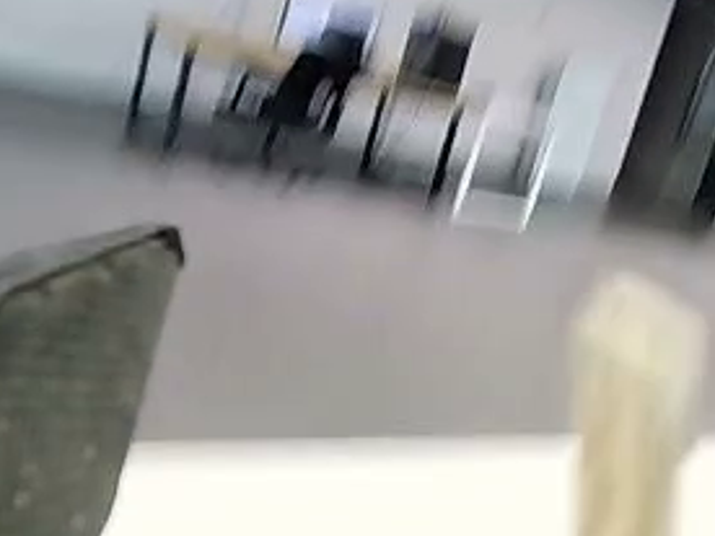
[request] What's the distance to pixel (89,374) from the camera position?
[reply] ~8.1 centimetres
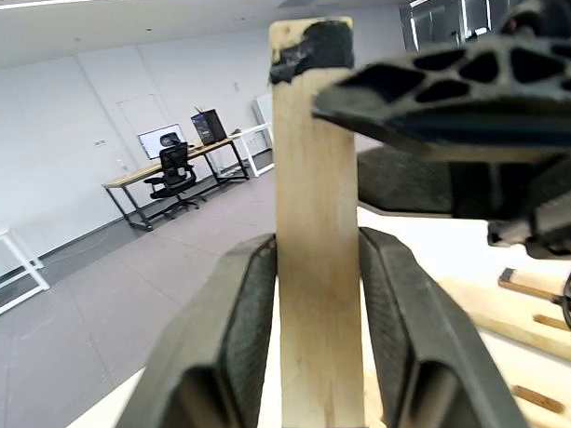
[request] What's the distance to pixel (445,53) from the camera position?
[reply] ~7.2 centimetres
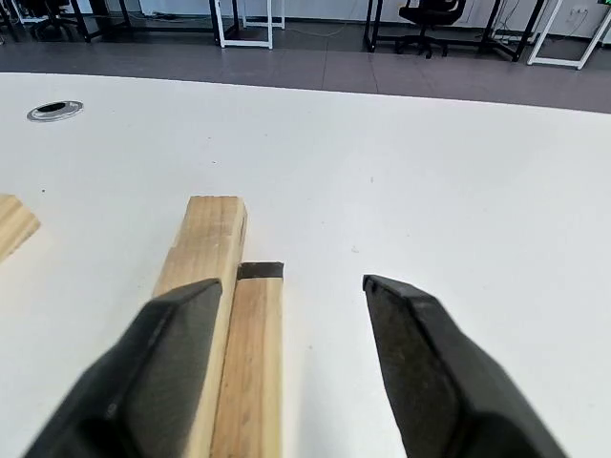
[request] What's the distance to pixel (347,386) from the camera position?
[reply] ~14.6 centimetres
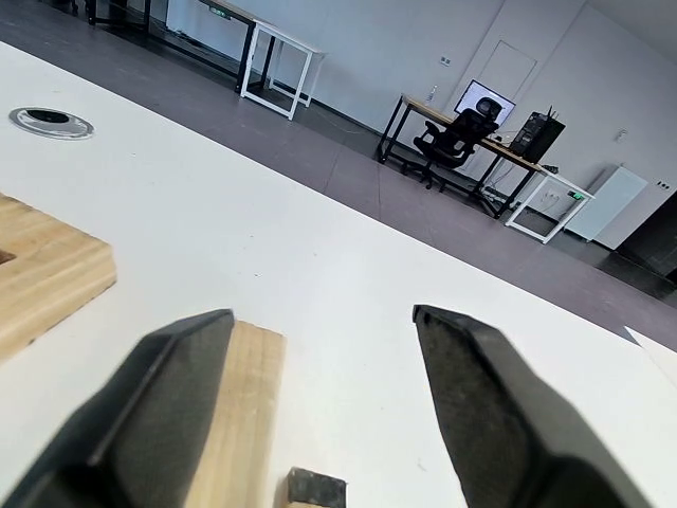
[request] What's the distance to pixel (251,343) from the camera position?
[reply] ~17.0 centimetres
